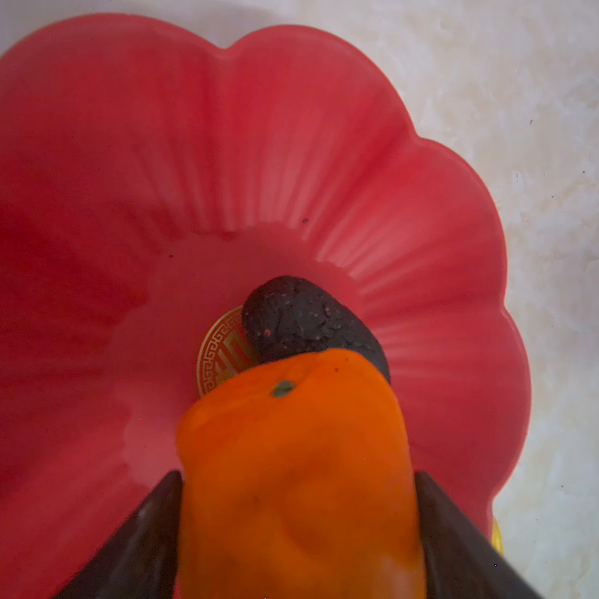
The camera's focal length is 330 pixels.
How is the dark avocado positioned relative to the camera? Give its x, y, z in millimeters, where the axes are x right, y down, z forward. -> [4, 6, 128]
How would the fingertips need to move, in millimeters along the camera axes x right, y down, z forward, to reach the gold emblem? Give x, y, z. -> [-35, -27, 65]
